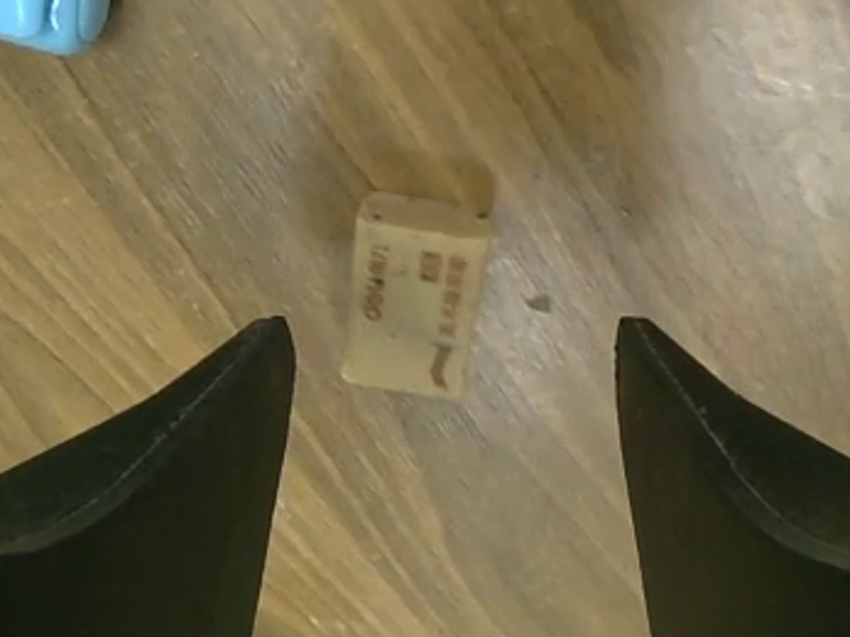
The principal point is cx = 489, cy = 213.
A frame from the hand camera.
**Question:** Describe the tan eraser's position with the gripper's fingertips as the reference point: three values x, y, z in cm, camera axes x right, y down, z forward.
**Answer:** [-0.5, -1.3, 0.8]

